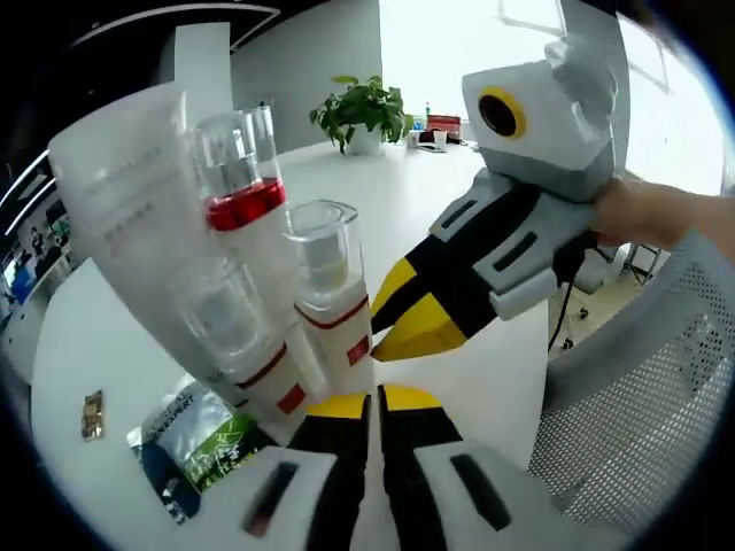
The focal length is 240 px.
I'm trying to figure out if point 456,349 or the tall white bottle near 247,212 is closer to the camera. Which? The tall white bottle near 247,212
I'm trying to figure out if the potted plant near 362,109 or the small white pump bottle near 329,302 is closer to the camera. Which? The small white pump bottle
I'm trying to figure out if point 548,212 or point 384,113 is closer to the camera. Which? Point 548,212
